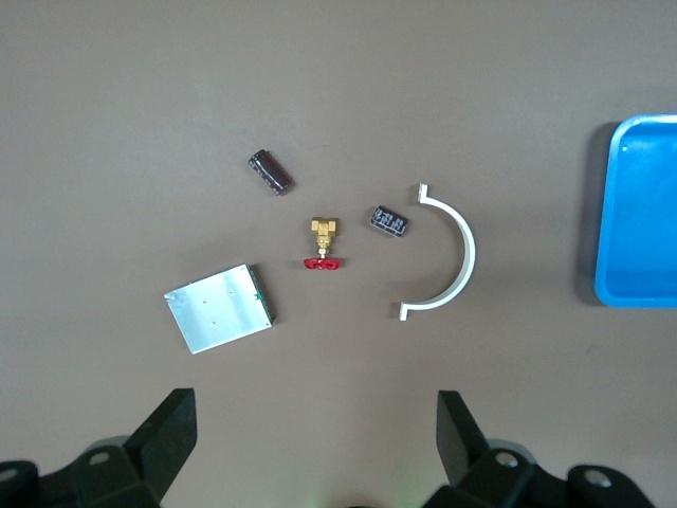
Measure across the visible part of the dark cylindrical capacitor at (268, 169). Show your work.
Actual size ≈ 6.4 cm
Edges: (254, 154), (287, 189)
Size in the image = √((287 - 254)² + (189 - 154)²) = 48 px
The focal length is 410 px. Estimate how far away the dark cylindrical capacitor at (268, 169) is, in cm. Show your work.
Distance = focal length · actual size / size in the image = 410 · 6.4 / 48 = 54.7 cm
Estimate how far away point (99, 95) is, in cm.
57.3
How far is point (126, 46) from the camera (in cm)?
56.0
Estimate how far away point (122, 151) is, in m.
0.59
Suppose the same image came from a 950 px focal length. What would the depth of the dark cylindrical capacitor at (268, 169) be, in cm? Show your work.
Distance = focal length · actual size / size in the image = 950 · 6.4 / 48 = 126.7 cm
